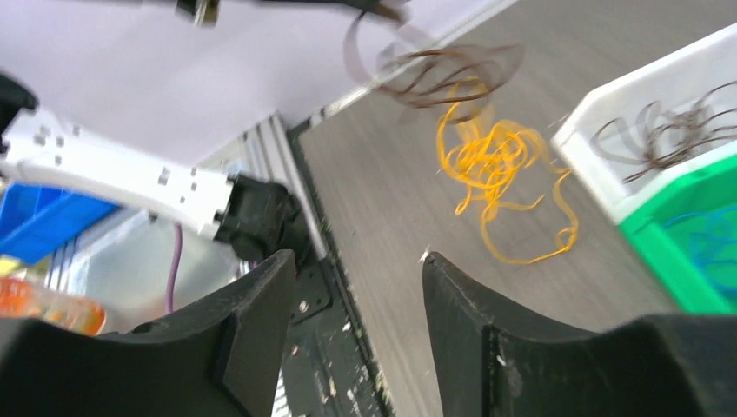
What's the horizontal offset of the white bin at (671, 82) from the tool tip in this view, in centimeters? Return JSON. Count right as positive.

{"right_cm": 31.4}

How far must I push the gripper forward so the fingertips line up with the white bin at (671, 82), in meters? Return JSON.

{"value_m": 0.259}

